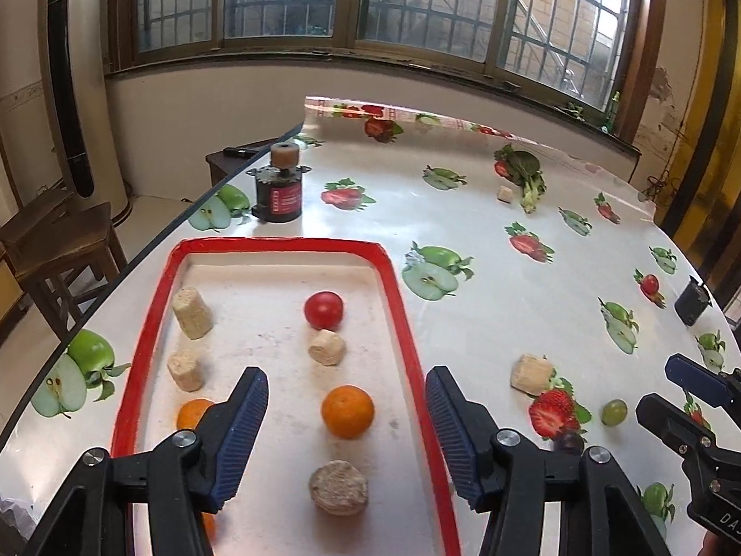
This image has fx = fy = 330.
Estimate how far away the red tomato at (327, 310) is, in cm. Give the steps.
Real size ≈ 3.1 cm
Edge pixels: (303, 309), (343, 311)
Size in the image = √((343 − 303)² + (311 − 309)²) = 40 px
Distance = focal length × real size ÷ size in the image = 330 × 3.1 ÷ 40 = 25.6 cm
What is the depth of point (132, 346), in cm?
23.9
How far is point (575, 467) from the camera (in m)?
0.063
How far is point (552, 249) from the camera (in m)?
0.413
